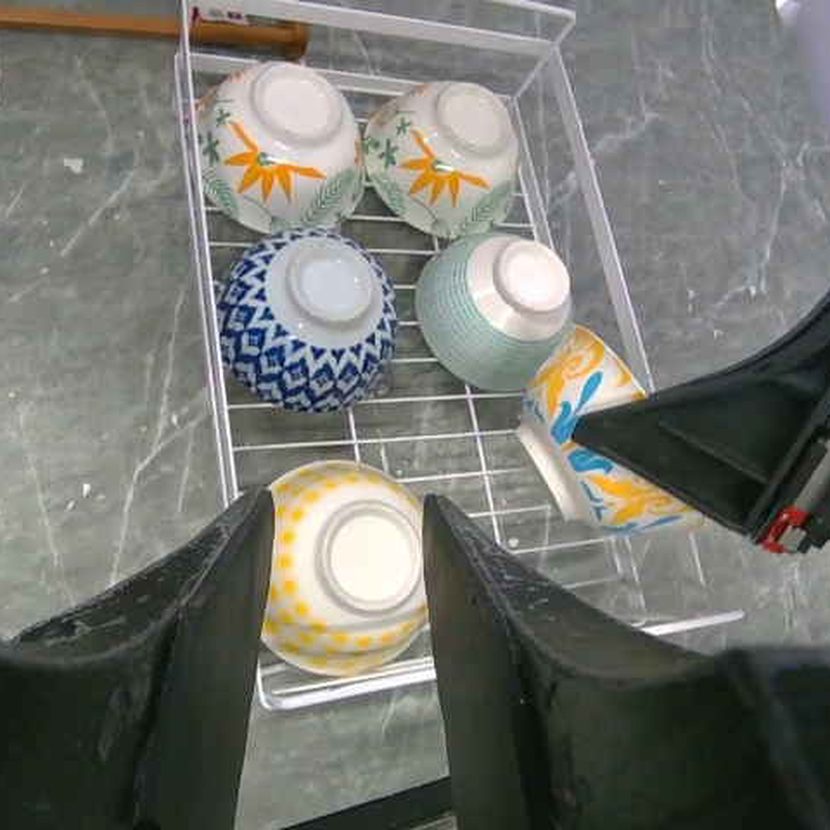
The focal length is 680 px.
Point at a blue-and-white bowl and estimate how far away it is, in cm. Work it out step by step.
Pixel: (306, 306)
Opposite edges: (307, 229), (307, 410)
Size in the image = 410 - 229 = 181 px
Actual size: about 10.5 cm
Depth = focal length * actual size / size in the image = 680 * 10.5 / 181 = 39.4 cm
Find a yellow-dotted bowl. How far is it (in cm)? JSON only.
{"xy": [344, 606], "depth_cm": 33.3}
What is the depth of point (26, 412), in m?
0.401
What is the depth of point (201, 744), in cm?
8.2
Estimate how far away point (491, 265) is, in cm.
42.1
